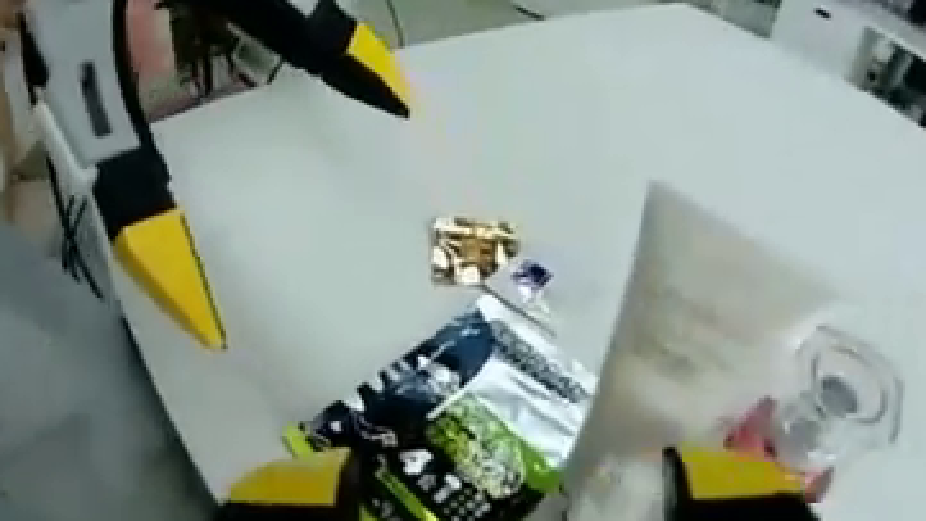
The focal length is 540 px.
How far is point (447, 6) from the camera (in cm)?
286.8
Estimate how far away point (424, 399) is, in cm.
28.2
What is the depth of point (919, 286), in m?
0.435
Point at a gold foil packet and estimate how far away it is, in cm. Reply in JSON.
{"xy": [470, 247], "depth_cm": 38.8}
